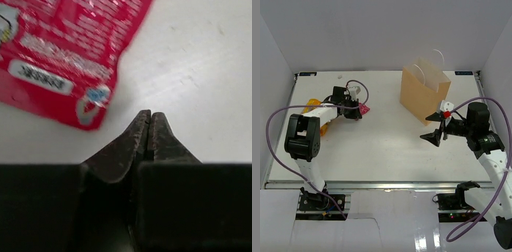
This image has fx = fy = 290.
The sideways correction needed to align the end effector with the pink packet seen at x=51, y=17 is 5.0 centimeters left.
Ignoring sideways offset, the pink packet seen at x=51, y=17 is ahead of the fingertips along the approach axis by 3.4 centimeters.
